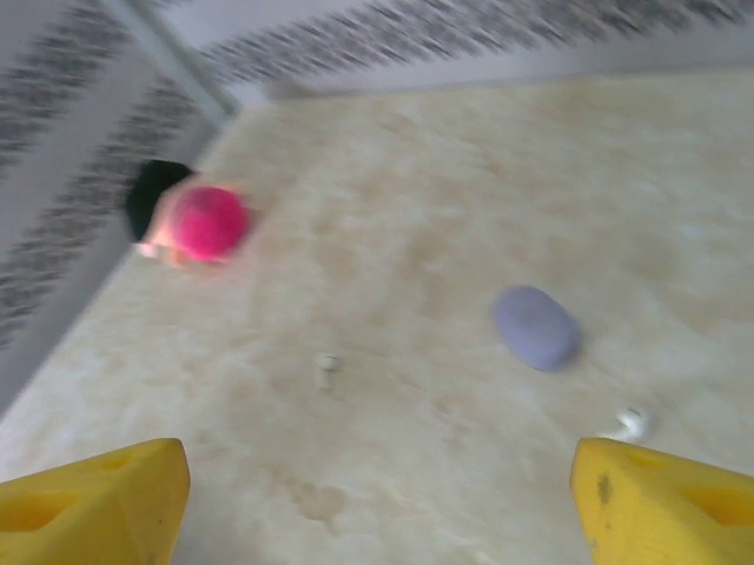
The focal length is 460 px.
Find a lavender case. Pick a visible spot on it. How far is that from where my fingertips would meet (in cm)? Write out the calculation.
Where the fingertips would meet: at (384, 457), depth ≈ 9.4 cm
Lavender case: at (536, 326), depth ≈ 29.0 cm
Ahead = object depth − fingertip depth = 29.0 − 9.4 = 19.6 cm
Right of the fingertips ≈ 9.8 cm
Down from the fingertips ≈ -0.8 cm
Straight-line distance = √(ahead² + right² + down²) = √(19.6² + 9.8² + (-0.8)²) = 21.9 cm
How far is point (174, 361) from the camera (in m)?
0.490
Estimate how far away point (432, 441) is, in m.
0.311
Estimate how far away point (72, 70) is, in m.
0.633
